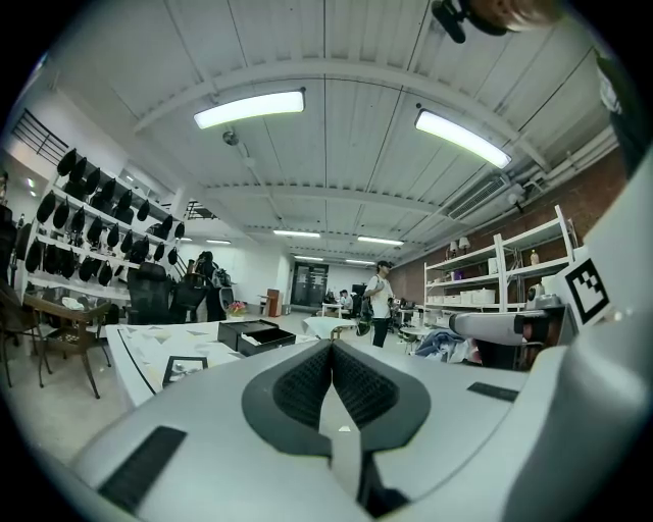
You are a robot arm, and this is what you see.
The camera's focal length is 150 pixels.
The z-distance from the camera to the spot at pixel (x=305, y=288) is 5.510 m.
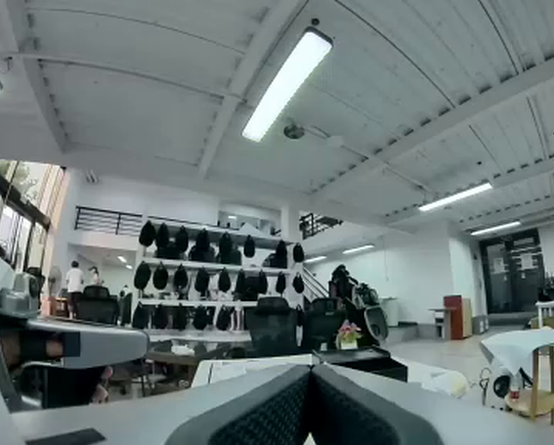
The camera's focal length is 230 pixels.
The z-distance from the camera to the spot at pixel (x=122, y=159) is 3.025 m.
